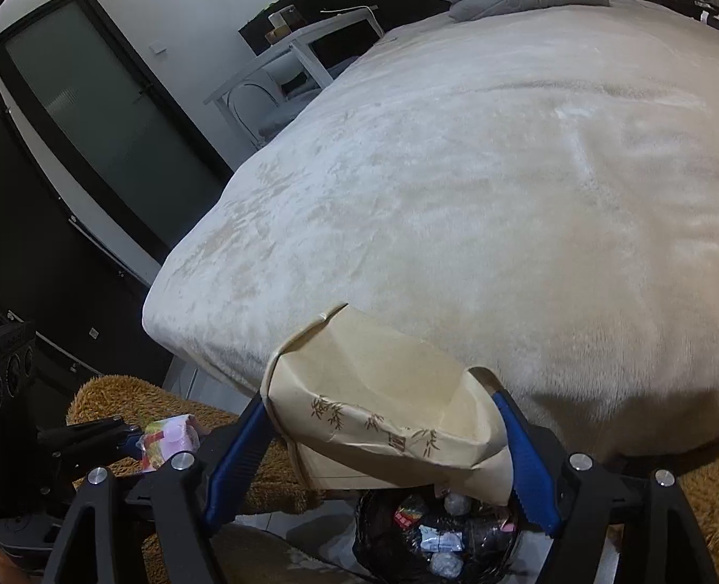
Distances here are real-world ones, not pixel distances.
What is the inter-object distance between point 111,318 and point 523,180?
143.4 centimetres

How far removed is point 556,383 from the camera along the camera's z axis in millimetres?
139

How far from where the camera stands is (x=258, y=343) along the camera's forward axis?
254 millimetres

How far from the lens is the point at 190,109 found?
1.46 meters

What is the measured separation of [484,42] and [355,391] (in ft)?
2.40

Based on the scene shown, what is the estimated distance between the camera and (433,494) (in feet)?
1.61

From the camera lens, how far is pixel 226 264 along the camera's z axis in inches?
13.54

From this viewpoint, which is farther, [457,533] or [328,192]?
[457,533]

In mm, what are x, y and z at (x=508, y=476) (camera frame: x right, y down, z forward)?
(44, 55, 79)

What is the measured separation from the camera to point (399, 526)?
1.553 ft

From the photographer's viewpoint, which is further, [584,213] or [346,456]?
[584,213]

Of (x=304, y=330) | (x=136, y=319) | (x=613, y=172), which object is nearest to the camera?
(x=304, y=330)

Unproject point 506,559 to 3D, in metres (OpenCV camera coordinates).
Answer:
(0.187, 0.347, 0.285)

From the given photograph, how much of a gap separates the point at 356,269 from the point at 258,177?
35.0cm

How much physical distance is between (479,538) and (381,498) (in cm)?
18.4

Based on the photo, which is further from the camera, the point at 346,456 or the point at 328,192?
the point at 328,192

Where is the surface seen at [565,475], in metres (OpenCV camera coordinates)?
(0.052, 0.046, 0.061)

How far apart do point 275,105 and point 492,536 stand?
79.06 inches

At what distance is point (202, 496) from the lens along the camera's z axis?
0.203 feet

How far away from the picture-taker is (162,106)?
4.323 feet

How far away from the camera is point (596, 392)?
0.13 metres

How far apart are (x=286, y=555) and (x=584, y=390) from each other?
46.3 centimetres

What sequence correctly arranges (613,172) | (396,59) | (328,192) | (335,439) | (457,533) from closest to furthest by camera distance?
(335,439) → (613,172) → (328,192) → (457,533) → (396,59)
